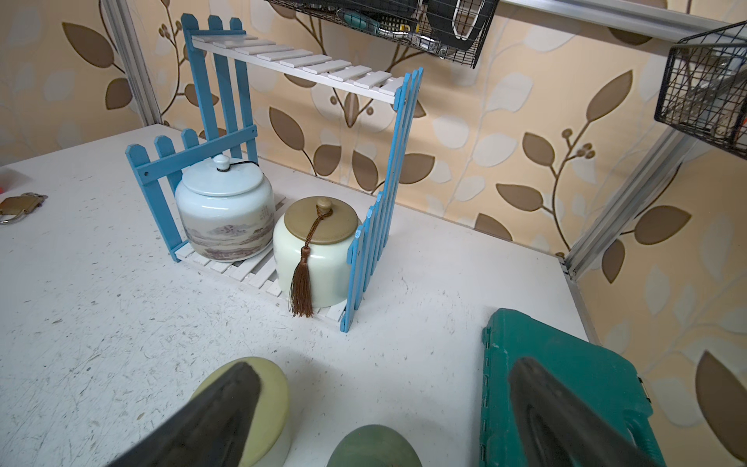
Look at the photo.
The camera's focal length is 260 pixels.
Prompt: Robot: what's my move to the lid knob at pixel 221,159 in my own frame, on all axes? (in cm)
Response: 21.7 centimetres to the left; 0.8 centimetres up; 29.1 centimetres forward

